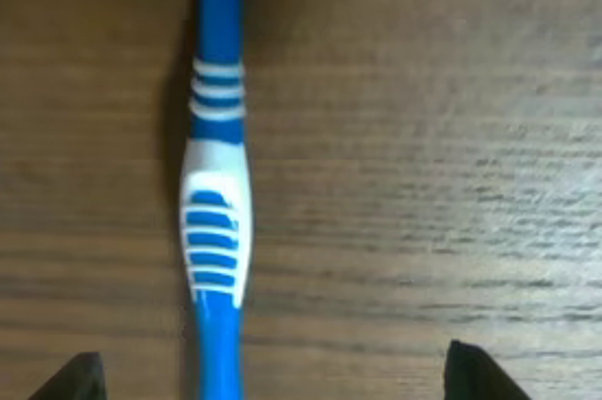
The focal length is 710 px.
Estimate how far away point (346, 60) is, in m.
0.125
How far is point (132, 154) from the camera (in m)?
0.137
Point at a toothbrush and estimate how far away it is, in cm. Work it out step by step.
Pixel: (215, 186)
Opposite edges: (180, 232), (250, 232)
Apparent size = 250 − 180 = 70 px
Real size ≈ 1.4 cm
Depth = focal length × real size ÷ apparent size = 710 × 1.4 ÷ 70 = 14.2 cm
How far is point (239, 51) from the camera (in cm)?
12.5
